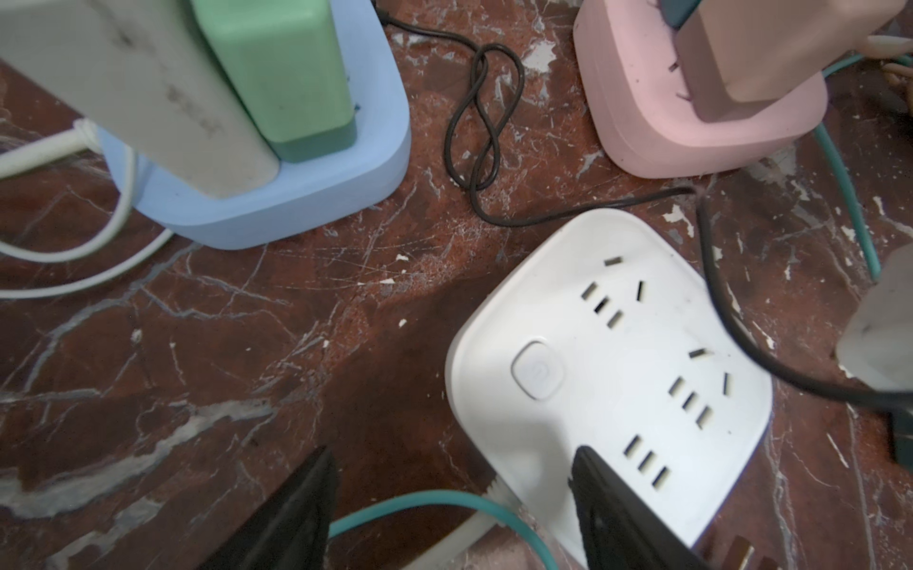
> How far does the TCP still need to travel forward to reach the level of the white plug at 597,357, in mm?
24 mm
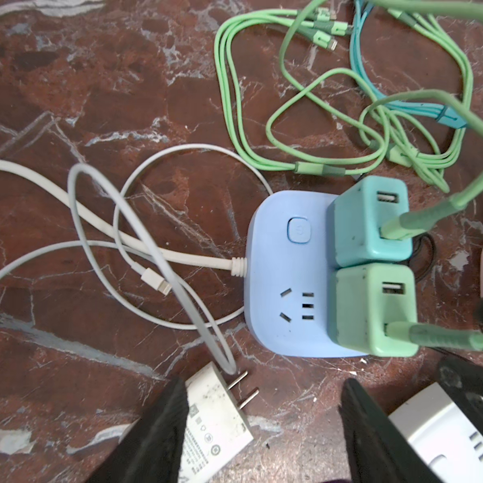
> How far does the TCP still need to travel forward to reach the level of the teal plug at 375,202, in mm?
68 mm
